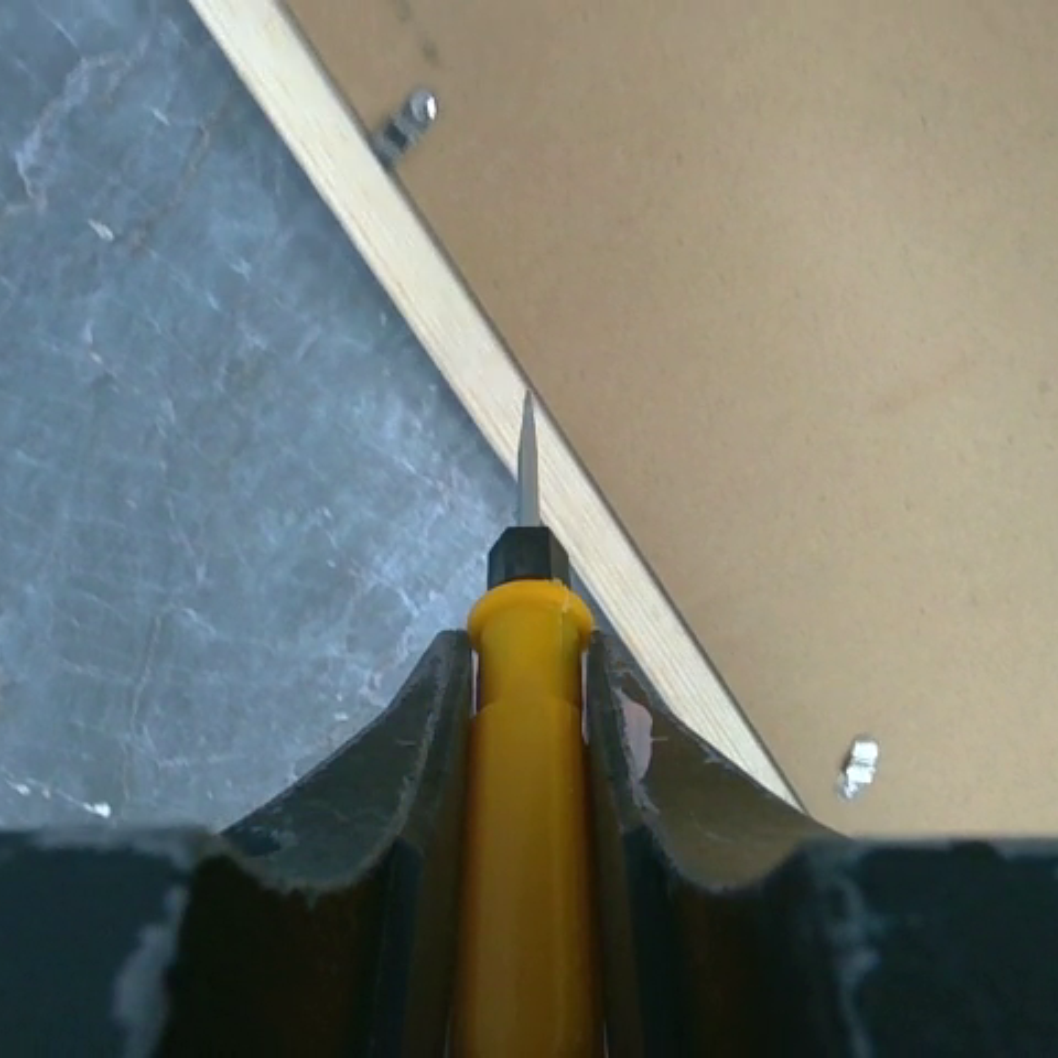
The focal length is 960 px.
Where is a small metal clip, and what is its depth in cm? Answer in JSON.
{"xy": [415, 115], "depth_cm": 22.5}
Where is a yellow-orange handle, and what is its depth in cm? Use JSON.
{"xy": [525, 1012], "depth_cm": 9.1}
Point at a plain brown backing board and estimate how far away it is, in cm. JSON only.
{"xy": [966, 285], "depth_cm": 24.5}
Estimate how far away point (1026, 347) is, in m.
0.25
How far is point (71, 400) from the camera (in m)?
0.26
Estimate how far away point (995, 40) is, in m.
0.23
